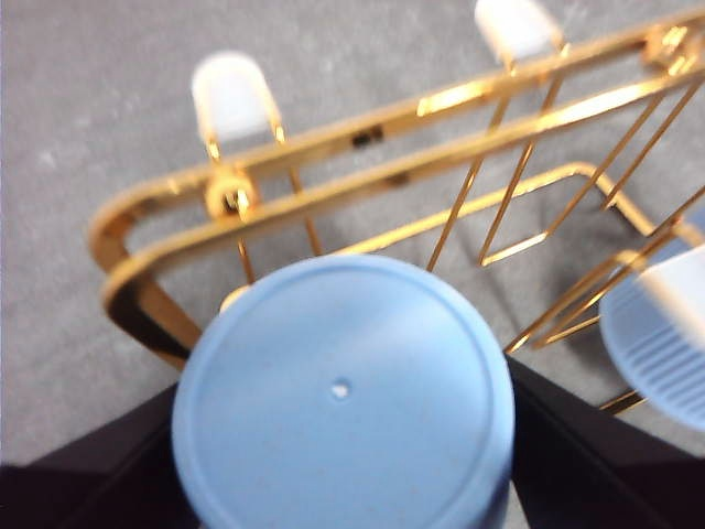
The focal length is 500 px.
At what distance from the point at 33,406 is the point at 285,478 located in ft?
0.734

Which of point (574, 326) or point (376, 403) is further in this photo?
point (574, 326)

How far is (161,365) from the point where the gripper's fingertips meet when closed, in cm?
15.7

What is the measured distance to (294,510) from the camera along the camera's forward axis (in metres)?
0.075

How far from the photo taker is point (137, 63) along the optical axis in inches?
13.59

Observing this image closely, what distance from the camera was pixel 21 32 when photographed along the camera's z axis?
361 mm

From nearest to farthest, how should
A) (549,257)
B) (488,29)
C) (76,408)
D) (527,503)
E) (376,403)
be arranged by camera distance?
(376,403) < (527,503) < (488,29) < (76,408) < (549,257)

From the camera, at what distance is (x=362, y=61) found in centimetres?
34.6

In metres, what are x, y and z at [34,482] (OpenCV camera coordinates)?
(-0.040, 0.027, 0.061)

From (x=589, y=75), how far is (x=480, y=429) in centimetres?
33.6

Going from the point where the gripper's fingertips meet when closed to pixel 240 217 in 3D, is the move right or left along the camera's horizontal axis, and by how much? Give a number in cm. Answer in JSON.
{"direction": "left", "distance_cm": 2.2}

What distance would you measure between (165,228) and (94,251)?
0.208m

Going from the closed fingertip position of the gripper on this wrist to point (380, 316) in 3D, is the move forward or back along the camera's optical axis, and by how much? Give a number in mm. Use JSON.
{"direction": "back", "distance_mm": 41}

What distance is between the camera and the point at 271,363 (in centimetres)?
8.8

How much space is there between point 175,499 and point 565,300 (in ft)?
0.643

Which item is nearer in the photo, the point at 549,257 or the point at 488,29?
the point at 488,29

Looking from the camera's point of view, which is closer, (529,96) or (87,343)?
(87,343)

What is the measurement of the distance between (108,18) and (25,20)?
0.205ft

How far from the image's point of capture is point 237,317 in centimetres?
9.3

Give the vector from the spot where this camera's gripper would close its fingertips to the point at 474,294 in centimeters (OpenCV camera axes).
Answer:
(6.1, -1.1, 13.7)

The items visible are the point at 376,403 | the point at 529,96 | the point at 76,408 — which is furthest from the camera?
the point at 529,96

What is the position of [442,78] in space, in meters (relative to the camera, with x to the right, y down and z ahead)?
(0.055, -0.126, 0.339)

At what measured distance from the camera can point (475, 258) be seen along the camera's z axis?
0.280 metres

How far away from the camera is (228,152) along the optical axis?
1.017 feet

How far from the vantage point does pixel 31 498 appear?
0.198 feet

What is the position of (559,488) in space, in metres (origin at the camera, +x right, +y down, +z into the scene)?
(0.037, 0.042, 0.094)

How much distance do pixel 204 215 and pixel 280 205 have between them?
0.215 m
